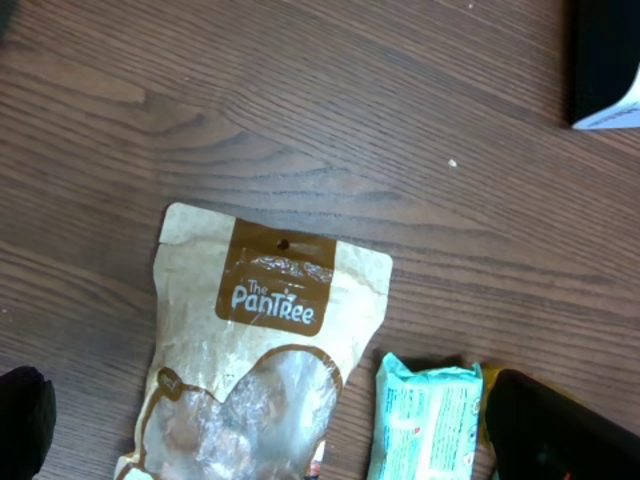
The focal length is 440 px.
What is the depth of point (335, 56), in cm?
29.4
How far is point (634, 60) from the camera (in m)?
0.259
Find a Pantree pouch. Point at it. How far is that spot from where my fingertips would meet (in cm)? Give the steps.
Where the fingertips would meet: pixel (253, 394), depth ≈ 9.5 cm
Pantree pouch: pixel (272, 294), depth ≈ 27.0 cm
Ahead = object depth - fingertip depth = 27.0 - 9.5 = 17.5 cm
Right of the fingertips ≈ 1.0 cm
Down from the fingertips ≈ -0.1 cm
Distance = sqrt(ahead^2 + right^2 + down^2) = sqrt(17.5^2 + 1.0^2 + (-0.1)^2) = 17.5 cm
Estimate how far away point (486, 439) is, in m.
0.330
